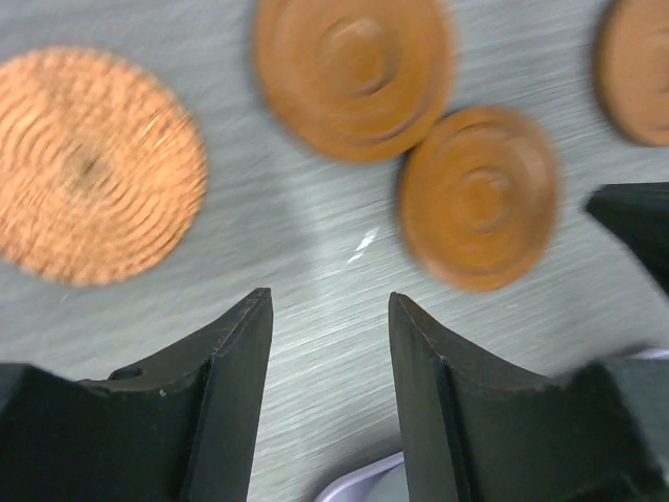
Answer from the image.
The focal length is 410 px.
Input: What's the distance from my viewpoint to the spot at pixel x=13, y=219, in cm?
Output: 18.4 cm from the camera.
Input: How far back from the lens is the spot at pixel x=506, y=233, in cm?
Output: Close to 24.8 cm.
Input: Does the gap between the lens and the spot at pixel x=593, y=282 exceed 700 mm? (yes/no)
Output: no
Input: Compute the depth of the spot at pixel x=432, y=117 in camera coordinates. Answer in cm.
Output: It's about 22.3 cm away.
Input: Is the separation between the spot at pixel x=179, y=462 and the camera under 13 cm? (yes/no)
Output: yes
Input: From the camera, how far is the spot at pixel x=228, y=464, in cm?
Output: Estimated at 8.9 cm.
